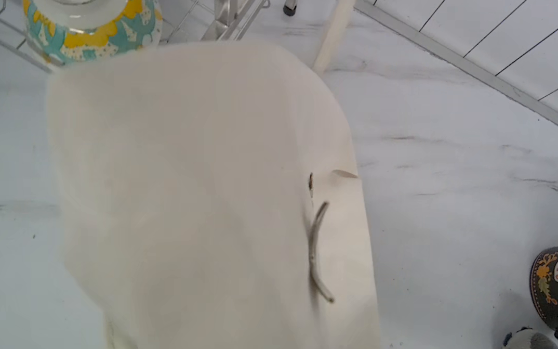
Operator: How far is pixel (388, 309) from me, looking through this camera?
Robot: 0.380 m
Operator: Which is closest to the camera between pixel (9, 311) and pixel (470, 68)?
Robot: pixel (9, 311)
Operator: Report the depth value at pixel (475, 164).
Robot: 0.440 m
